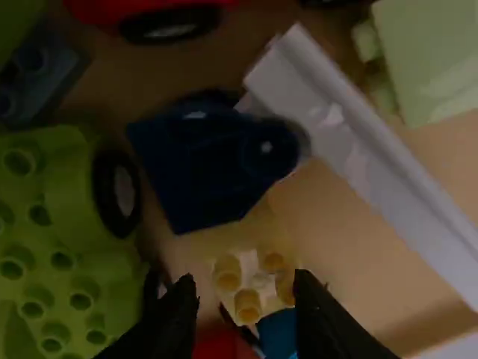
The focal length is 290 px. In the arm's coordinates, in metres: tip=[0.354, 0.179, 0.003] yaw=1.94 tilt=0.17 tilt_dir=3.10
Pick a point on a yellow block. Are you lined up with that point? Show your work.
Yellow block: pixel (261, 283)
Going straight down, the gripper lands at: (245, 278)
Gap right in the picture: about 0.006 m
Gap up in the picture: about -0.002 m
Picture right, in the arm's axes = (cos(yaw), sin(yaw)) = (cos(1.94), sin(1.94)) = (-0.361, 0.933)
Picture up, in the arm's axes = (-sin(yaw), cos(yaw)) = (-0.933, -0.361)
Move = gap right * picture right + gap up * picture up = 0.006 * (-0.361, 0.933) + (-0.002) * (-0.933, -0.361) = (0.000, 0.006) m
Goal = tip + move = (0.354, 0.179) + (0.000, 0.006) = (0.354, 0.185) m
Length of the move = sqrt(0.000^2 + 0.006^2) = 0.006 m
Lined up (within 0.02 m)? 0.006 < 0.02, so yes
